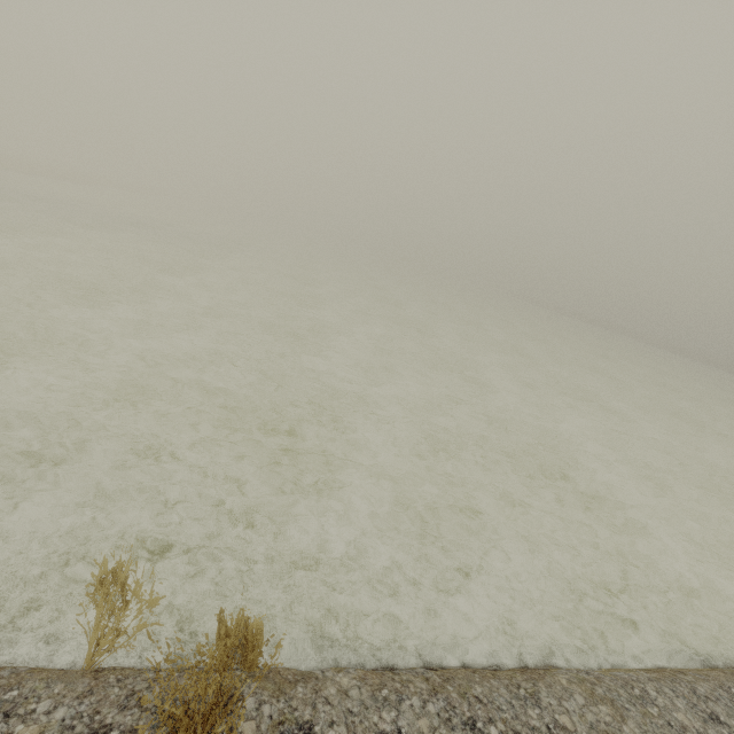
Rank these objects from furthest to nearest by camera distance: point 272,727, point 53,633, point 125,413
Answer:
point 125,413, point 53,633, point 272,727

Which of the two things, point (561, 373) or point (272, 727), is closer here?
point (272, 727)

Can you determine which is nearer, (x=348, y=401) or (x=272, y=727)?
(x=272, y=727)

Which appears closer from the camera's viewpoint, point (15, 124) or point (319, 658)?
point (319, 658)

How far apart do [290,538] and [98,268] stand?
12576 millimetres

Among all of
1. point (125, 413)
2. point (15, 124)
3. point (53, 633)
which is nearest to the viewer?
point (53, 633)

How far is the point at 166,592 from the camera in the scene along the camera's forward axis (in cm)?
354

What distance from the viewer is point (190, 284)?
13.9m

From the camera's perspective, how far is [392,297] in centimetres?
2491

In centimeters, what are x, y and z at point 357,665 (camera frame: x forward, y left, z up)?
(299, 8, -243)

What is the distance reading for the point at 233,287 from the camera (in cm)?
1538

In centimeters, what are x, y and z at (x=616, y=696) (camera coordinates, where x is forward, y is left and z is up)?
(266, -181, -239)

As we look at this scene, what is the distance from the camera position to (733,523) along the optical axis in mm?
8188

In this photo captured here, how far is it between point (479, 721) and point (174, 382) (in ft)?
22.8

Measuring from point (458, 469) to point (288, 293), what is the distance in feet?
41.9

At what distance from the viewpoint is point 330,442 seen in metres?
6.77

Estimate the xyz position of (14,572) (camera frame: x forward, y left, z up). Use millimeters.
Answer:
(3330, 3200, -1868)

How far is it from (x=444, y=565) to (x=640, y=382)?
22.5 m

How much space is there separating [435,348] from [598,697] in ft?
45.0

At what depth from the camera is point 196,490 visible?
15.8 feet
